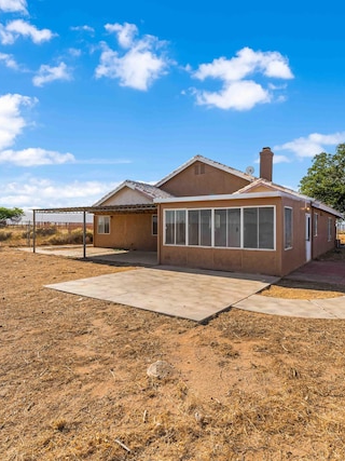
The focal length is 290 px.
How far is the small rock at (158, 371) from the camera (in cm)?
343.9
